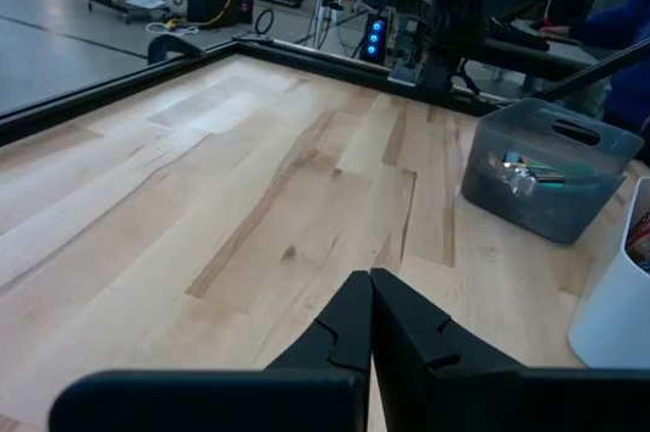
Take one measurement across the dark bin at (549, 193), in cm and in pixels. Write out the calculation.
Real span ≈ 12.9 cm
Opposite edges: (476, 133), (611, 196)
Apparent span = √((611 − 476)² + (196 − 133)²) = 149 px
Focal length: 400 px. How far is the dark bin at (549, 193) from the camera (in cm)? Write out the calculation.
Depth = focal length × real span ÷ apparent span = 400 × 12.9 ÷ 149 = 34.6 cm
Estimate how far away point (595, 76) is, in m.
0.61
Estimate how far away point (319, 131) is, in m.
0.50
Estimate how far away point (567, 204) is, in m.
0.36
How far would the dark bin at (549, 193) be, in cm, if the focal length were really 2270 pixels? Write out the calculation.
Depth = focal length × real span ÷ apparent span = 2270 × 12.9 ÷ 149 = 196.5 cm
